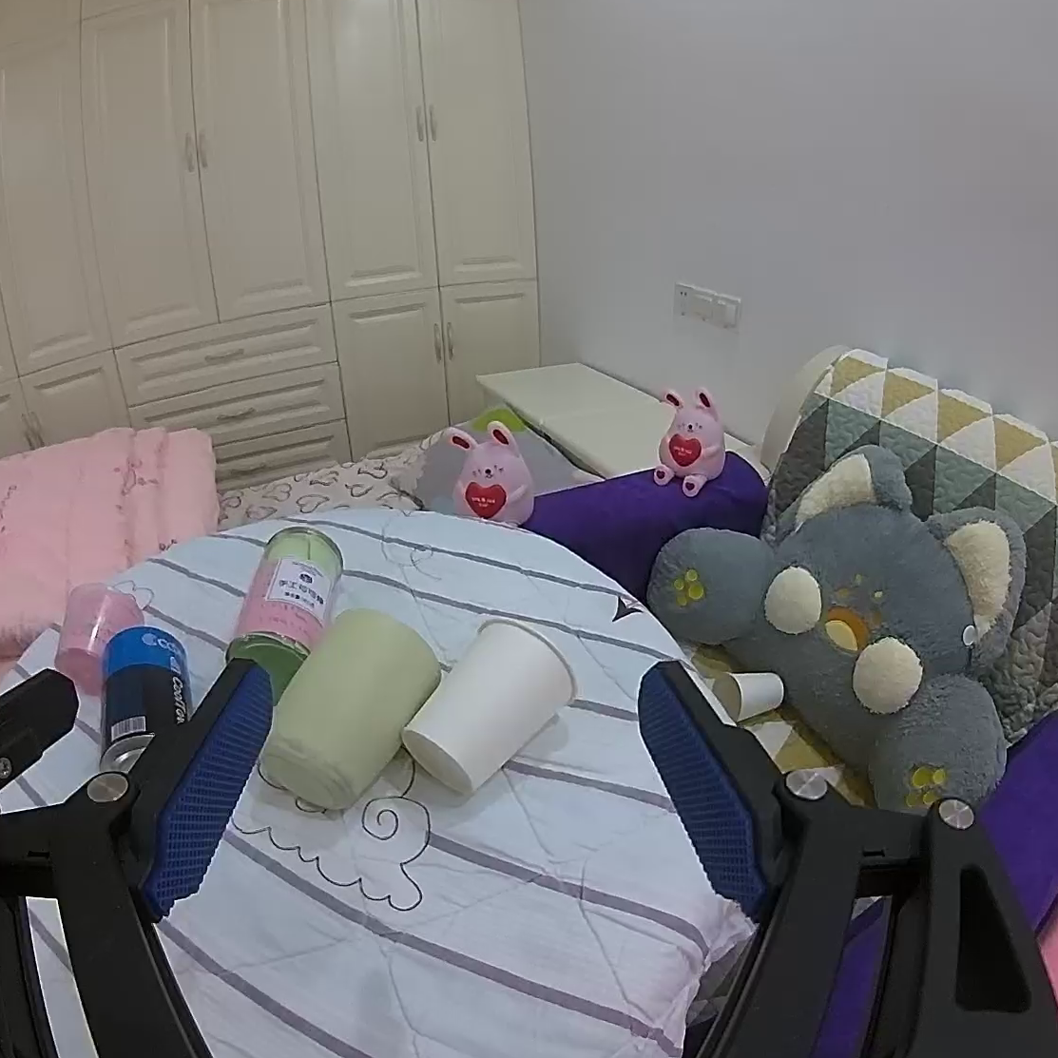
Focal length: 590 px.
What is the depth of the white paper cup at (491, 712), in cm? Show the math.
True span: about 5.9 cm
Edge pixels: (450, 671), (525, 746)
Span in pixels = sqrt((525 - 450)^2 + (746 - 671)^2) = 106 px
Distance from the camera = focal length * true span / span in pixels = 590 * 5.9 / 106 = 32.8 cm
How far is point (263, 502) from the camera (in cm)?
158.3
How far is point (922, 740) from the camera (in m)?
0.463
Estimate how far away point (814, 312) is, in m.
0.978
